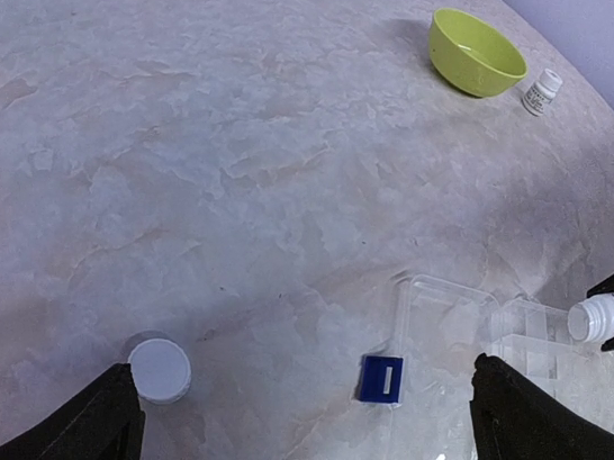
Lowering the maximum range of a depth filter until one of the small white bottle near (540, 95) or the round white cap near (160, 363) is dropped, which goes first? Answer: The small white bottle.
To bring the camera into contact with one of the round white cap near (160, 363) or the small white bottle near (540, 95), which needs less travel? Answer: The round white cap.
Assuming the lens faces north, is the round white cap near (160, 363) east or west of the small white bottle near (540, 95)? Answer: West.
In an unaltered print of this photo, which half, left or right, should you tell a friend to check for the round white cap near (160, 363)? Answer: Left.
